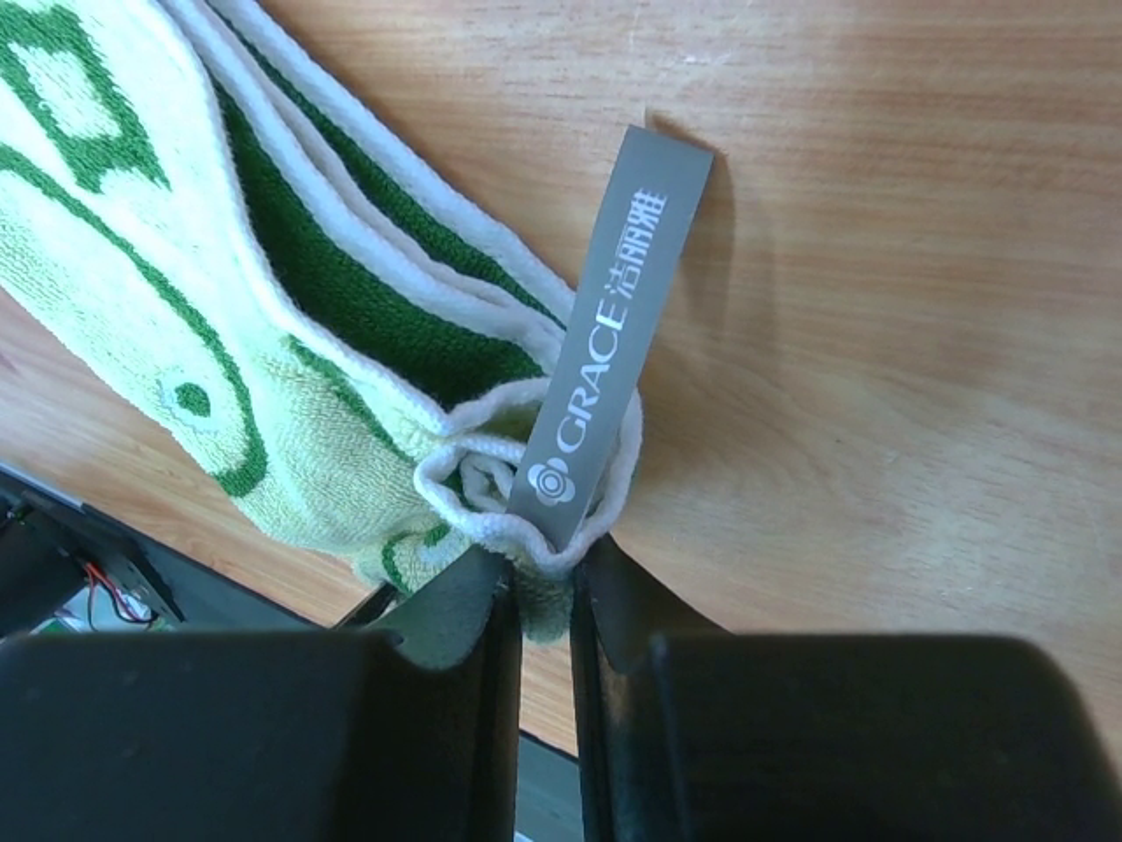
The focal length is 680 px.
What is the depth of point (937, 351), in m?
0.09
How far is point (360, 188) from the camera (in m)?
0.11
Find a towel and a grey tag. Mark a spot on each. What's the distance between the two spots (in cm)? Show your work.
Towel: pixel (220, 232), depth: about 12.7 cm
Grey tag: pixel (660, 174), depth: about 9.0 cm
Difference across the image: about 7.7 cm
Depth difference = 12.7 - 9.0 = 3.7 cm
Total distance = sqrt(difference across the image^2 + depth difference^2) = sqrt(7.7^2 + 3.7^2) = 8.5 cm
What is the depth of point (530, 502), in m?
0.11
